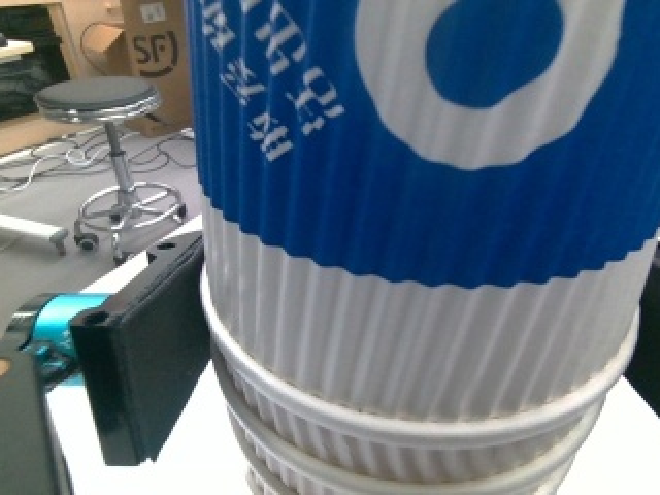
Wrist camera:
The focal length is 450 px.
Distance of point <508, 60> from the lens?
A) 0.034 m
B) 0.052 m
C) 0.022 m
A) 0.034 m
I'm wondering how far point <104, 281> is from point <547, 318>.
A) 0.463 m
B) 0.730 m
A) 0.463 m
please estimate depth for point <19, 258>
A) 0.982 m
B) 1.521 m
B) 1.521 m
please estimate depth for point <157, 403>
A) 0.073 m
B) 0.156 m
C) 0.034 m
A) 0.073 m
